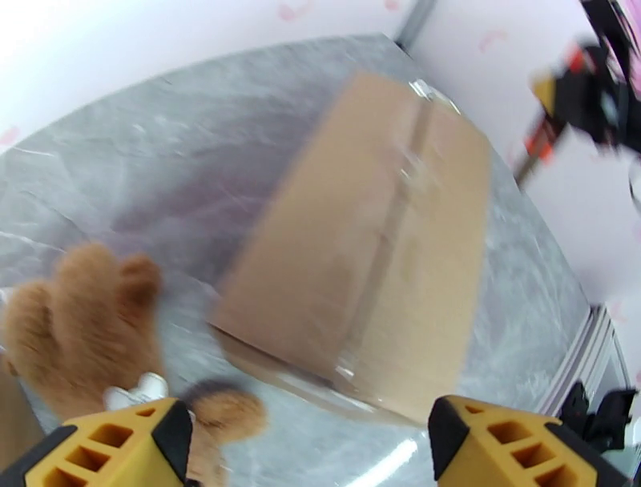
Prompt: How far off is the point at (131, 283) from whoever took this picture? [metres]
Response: 0.246 metres.

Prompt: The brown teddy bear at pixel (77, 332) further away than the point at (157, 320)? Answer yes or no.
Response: No.

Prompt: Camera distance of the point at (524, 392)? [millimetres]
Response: 358 millimetres.

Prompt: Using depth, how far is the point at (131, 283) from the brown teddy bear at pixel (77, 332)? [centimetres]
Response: 8.8 centimetres.

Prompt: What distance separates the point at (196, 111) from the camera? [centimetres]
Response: 39.7 centimetres.

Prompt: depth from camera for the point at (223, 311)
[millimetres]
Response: 159 millimetres.

